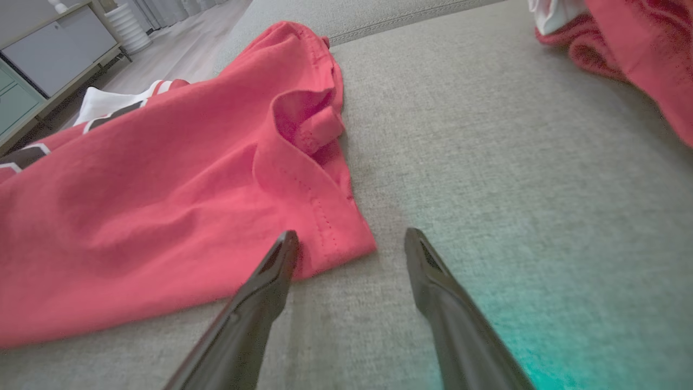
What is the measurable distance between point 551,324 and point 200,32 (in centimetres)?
298.5

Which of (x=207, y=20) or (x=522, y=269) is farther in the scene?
(x=207, y=20)

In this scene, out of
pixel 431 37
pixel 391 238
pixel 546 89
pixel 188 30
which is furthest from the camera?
pixel 188 30

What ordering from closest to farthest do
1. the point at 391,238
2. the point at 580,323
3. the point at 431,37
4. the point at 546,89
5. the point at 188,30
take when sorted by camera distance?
the point at 580,323 < the point at 391,238 < the point at 546,89 < the point at 431,37 < the point at 188,30

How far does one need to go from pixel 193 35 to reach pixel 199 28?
0.681 feet

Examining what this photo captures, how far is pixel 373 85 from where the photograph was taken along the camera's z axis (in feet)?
0.566

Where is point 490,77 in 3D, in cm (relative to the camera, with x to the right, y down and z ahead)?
(8.1, -7.8, 14.8)

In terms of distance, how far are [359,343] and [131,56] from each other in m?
3.474

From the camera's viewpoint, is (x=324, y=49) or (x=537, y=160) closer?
(x=537, y=160)

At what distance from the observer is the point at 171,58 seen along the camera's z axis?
6.313 ft

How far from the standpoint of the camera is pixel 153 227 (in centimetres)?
11.5

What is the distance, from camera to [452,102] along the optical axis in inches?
5.58

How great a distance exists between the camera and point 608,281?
7.7 centimetres

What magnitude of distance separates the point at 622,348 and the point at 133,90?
2.350m

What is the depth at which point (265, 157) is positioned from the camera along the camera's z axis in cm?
10.7

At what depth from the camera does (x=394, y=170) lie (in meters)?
0.121

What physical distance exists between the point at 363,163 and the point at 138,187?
4.30 inches

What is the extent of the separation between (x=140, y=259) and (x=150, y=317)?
2.6cm

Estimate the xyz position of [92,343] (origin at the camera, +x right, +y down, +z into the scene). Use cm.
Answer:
(-10.8, 5.4, 10.9)

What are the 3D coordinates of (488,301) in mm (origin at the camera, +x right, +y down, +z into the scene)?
(44, 26, 82)

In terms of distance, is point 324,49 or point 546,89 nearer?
point 546,89

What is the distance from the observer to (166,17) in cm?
287.1

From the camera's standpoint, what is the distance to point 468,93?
0.143m
